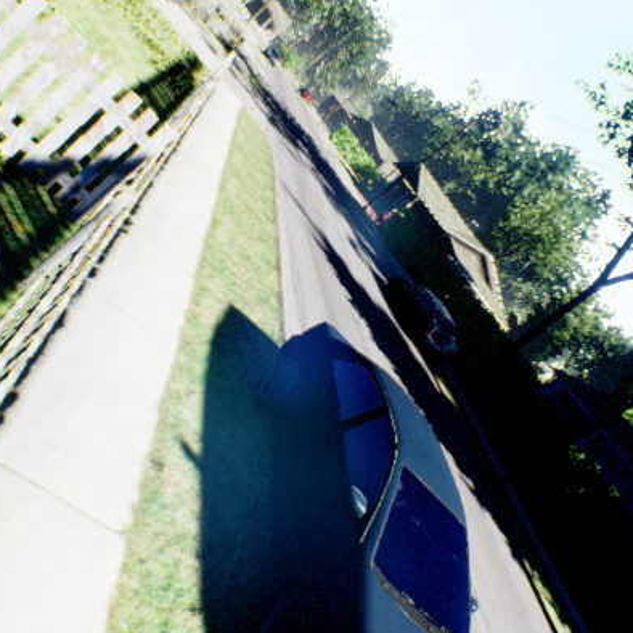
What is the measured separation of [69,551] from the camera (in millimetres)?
3362

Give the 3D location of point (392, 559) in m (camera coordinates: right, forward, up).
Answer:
(0.62, 4.25, -1.92)

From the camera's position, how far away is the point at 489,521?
1281 cm

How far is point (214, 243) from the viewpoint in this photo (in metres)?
8.56

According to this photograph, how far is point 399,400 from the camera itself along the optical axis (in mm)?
5660

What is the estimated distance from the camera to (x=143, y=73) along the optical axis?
11.8 m

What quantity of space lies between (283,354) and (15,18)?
4.56 m

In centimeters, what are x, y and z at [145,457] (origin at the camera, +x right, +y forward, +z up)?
(-139, 437, -113)

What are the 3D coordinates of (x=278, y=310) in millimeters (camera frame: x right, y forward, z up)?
(-649, 9155, 135)

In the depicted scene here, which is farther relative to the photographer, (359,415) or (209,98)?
(209,98)

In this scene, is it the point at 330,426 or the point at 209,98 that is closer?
the point at 330,426

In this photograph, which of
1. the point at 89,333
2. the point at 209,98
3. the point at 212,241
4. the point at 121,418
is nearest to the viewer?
the point at 121,418

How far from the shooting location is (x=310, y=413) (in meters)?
5.55

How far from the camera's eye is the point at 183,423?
5034mm

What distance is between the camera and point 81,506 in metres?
3.61

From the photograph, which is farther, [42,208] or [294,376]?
[294,376]

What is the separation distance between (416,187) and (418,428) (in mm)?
47822

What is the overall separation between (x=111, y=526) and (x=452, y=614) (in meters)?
3.00

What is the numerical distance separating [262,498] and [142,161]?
3723 mm

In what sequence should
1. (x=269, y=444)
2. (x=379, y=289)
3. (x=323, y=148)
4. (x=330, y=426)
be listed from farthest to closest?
(x=323, y=148)
(x=379, y=289)
(x=269, y=444)
(x=330, y=426)

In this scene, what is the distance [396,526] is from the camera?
14.5 feet

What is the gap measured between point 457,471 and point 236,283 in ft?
26.8

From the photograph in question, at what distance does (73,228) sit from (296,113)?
44326 millimetres
